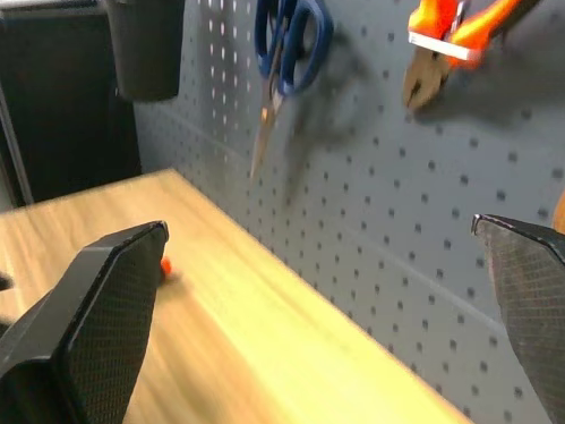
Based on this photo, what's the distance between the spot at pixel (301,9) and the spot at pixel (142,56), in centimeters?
~19.6 cm
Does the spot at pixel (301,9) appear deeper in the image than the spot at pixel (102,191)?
nope
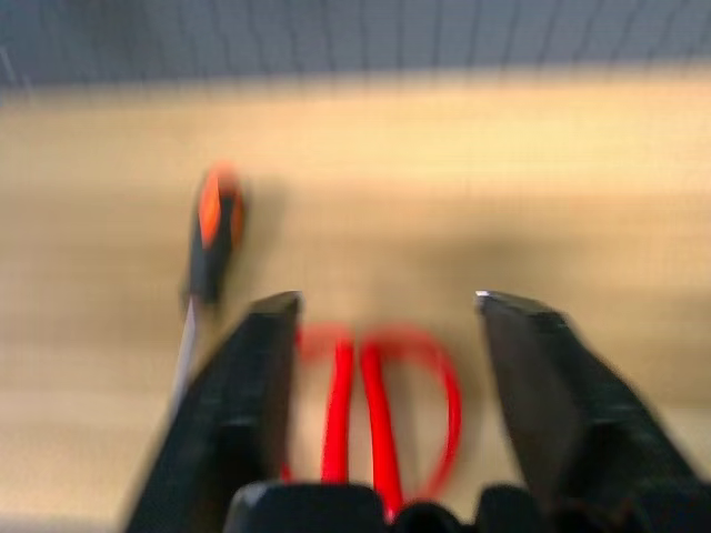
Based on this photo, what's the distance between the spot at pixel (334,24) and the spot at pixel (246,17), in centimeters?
~6.1 cm
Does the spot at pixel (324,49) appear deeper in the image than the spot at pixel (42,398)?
yep
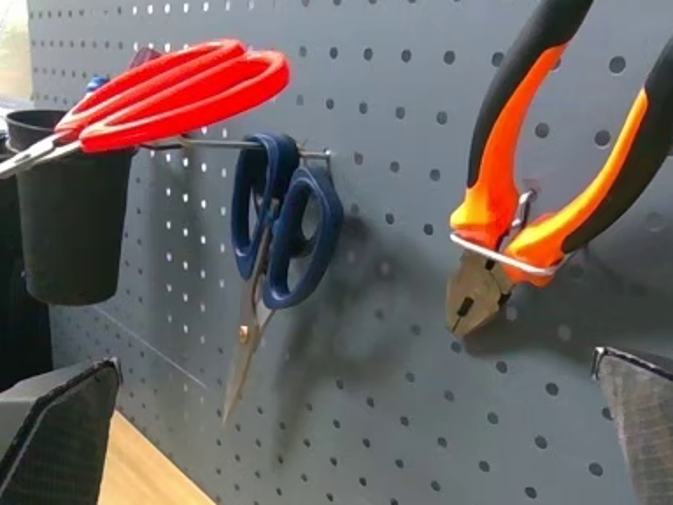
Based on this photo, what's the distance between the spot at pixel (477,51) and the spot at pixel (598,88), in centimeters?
~5.7 cm
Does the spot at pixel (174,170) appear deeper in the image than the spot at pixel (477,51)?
yep
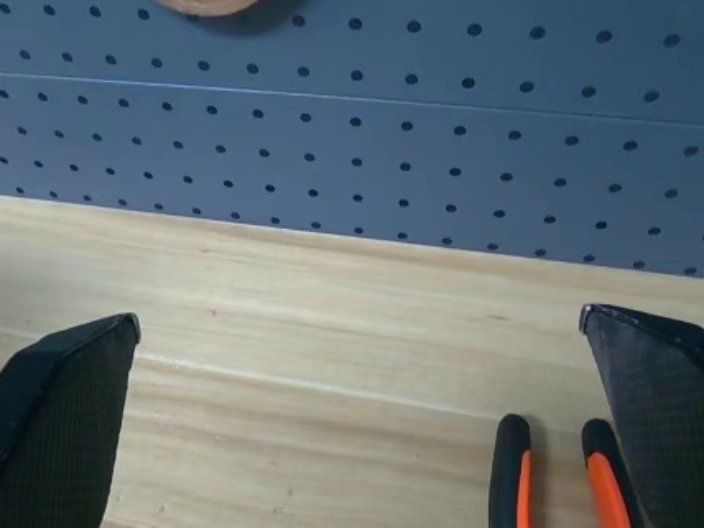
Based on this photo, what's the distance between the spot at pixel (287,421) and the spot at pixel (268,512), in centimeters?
~4.1 cm
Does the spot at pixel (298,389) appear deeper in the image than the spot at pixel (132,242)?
nope
